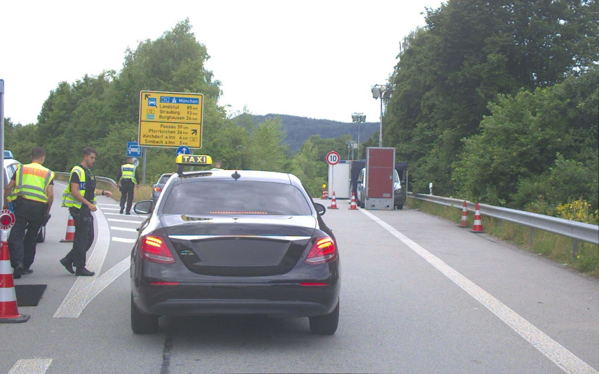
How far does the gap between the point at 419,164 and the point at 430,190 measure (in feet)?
37.7

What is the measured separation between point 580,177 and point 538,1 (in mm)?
22578

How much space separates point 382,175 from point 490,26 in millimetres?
7755

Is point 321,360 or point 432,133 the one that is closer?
point 321,360

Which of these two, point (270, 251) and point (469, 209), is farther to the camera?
point (469, 209)

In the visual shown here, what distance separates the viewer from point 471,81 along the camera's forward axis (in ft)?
151

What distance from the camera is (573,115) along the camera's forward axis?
1136 inches

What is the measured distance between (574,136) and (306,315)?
69.2ft

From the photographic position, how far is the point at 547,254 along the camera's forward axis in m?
20.6

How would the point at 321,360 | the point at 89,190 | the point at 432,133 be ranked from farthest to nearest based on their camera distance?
the point at 432,133
the point at 89,190
the point at 321,360

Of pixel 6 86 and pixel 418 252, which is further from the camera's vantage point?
pixel 418 252

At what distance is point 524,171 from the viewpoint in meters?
28.4

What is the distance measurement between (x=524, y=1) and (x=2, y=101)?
32.5 metres

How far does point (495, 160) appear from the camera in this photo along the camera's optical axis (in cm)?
2943

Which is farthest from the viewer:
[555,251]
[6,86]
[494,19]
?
[494,19]

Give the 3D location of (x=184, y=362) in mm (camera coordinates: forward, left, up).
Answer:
(8332, 882, -1389)

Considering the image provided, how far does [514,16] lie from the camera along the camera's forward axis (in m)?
47.5

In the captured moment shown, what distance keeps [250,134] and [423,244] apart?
46.4 m

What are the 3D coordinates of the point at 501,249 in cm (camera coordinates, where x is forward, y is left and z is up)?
(2146, -409, -132)

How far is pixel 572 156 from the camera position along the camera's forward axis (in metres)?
24.6

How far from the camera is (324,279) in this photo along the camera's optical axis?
28.1 ft

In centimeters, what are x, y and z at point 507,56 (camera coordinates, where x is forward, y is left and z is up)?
(4413, -865, 519)

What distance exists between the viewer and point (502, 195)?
29114 millimetres
